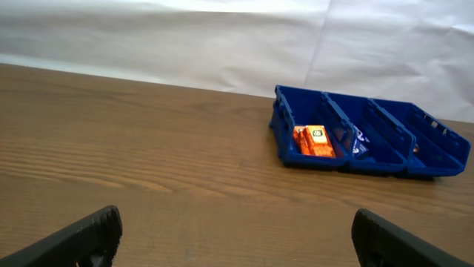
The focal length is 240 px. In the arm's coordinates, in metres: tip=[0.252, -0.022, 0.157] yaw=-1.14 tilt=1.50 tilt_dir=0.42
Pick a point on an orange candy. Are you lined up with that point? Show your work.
Orange candy: pixel (312, 141)
Going straight down, the gripper lands: below the picture
Gap right in the picture ≈ 0.135 m
Gap up in the picture ≈ 0.277 m
Picture right, in the arm's axes = (cos(yaw), sin(yaw)) = (cos(-1.14), sin(-1.14)) = (0.418, -0.909)
Picture up, in the arm's axes = (-sin(yaw), cos(yaw)) = (0.909, 0.418)
Move = gap right · picture right + gap up · picture up = 0.135 · (0.418, -0.909) + 0.277 · (0.909, 0.418) = (0.308, -0.007) m
Target = tip + move = (0.252, -0.022) + (0.308, -0.007) = (0.560, -0.029) m
Length of the move = √(0.308² + (-0.007)²) = 0.308 m
Lined up (within 0.02 m)? 0.308 ≥ 0.02, so no
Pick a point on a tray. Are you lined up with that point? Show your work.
Tray: pixel (370, 167)
Going straight down, the gripper lands: below the picture
Gap right in the picture ≈ 0.231 m
Gap up in the picture ≈ 0.254 m
Picture right, in the arm's axes = (cos(yaw), sin(yaw)) = (cos(-1.14), sin(-1.14)) = (0.418, -0.909)
Picture up, in the arm's axes = (-sin(yaw), cos(yaw)) = (0.909, 0.418)
Move = gap right · picture right + gap up · picture up = 0.231 · (0.418, -0.909) + 0.254 · (0.909, 0.418) = (0.327, -0.104) m
Target = tip + move = (0.252, -0.022) + (0.327, -0.104) = (0.579, -0.126) m
Length of the move = √(0.327² + (-0.104)²) = 0.343 m
Lined up (within 0.02 m)? 0.343 ≥ 0.02, so no
